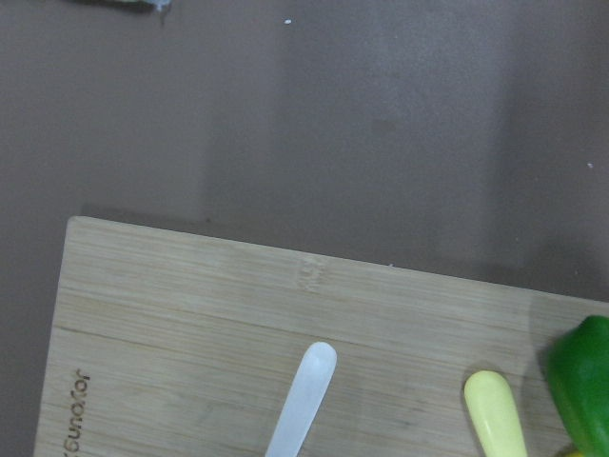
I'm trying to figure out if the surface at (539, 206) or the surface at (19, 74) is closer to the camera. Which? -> the surface at (539, 206)
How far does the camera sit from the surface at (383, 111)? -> 24.8 cm
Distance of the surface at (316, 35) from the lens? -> 25.4 cm
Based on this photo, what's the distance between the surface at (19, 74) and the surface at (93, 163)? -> 7.7 cm
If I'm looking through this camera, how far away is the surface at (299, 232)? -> 25.2 cm
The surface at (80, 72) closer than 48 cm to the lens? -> yes
